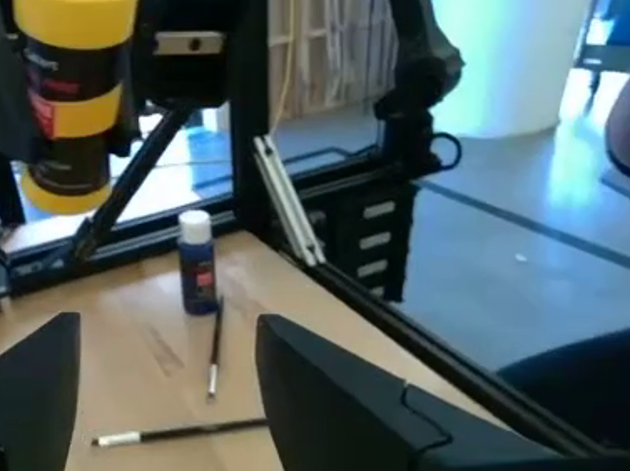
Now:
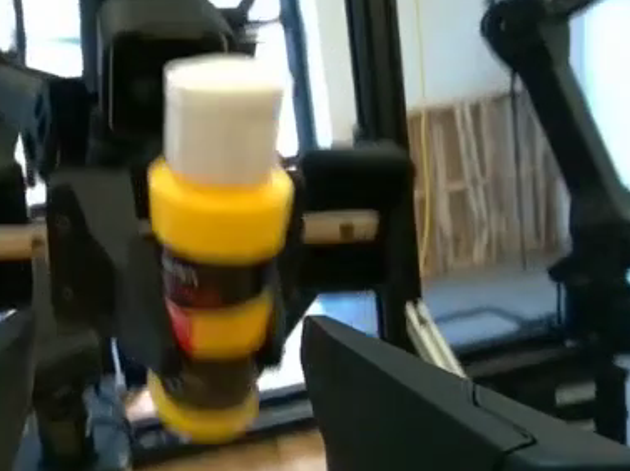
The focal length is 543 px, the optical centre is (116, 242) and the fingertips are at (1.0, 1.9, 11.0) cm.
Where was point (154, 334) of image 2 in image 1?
[22, 128]
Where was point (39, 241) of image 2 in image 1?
out of view
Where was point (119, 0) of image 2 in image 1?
out of view
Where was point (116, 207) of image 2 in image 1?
out of view
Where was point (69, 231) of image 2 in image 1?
out of view
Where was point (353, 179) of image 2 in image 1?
out of view
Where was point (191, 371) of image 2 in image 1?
[54, 156]
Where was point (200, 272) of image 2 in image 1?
[61, 62]
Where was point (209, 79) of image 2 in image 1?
out of view
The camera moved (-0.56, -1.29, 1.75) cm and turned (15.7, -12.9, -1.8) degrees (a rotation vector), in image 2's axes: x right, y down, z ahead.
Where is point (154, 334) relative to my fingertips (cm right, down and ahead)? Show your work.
Match in image 1: (22, 128)
Lens distortion: small
Without the rotation = (22, 128) rotated by (-15.7, 12.9, 1.8) degrees = (148, 279)
Disparity in y = 279 − 334 = -55 px
Pixels from centre = 279 − 242 = 37 px
Depth = (focal length × move down − pixels from centre × move ahead) / disparity = (543 × (-1.29) − 37 × 1.75) / (-55) = (-700.47 − 64.75) / (-55) = -765.22 / (-55) = 13.9 cm
Right of the camera = (x − centre x) × depth / focal length = (154 − 116) × 13.9 / 543 = 1.0 cm
Down from the camera = (y − centre y) × depth / focal length = (334 − 242) × 13.9 / 543 = 2.4 cm
From the fingertips = (right, down, depth) − fingertips = (1.0, 2.4, 13.9) − (1.0, 1.9, 11.0) = (0.0, 0.5, 2.9) cm
Between the fingers? no
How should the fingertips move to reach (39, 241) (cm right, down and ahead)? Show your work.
Match in image 1: out of view, so can't triangulate
Depth ≈ 20.7 cm
Right of the camera = (x − centre x) × depth / focal length = (39 − 116) × 20.7 / 543 = -2.9 cm
Down from the camera = (y − centre y) × depth / focal length = (241 − 242) × 20.7 / 543 = 0.0 cm
From the fingertips = (right, down, depth) − fingertips = (-2.9, 0.0, 20.7) − (1.0, 1.9, 11.0) = (-3.9, -1.9, 9.7) cm
Between the fingers? no
